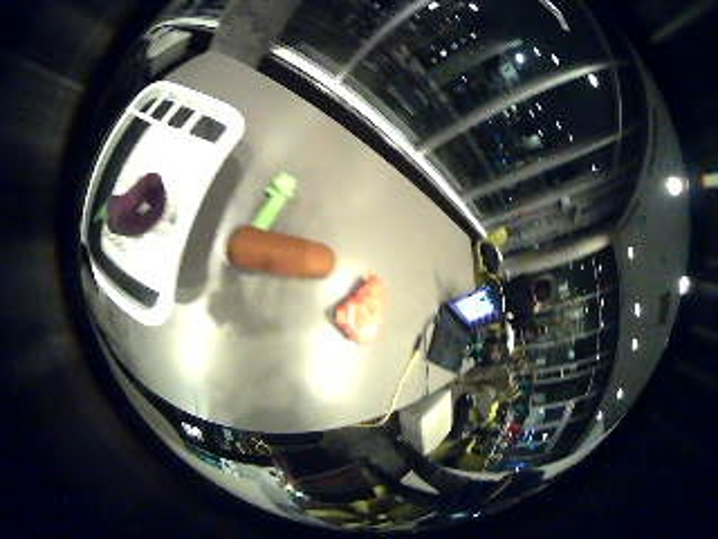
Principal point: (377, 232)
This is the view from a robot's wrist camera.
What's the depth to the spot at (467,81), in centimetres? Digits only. 133.2
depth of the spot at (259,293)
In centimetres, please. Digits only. 27.1
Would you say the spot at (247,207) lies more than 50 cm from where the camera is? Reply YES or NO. NO
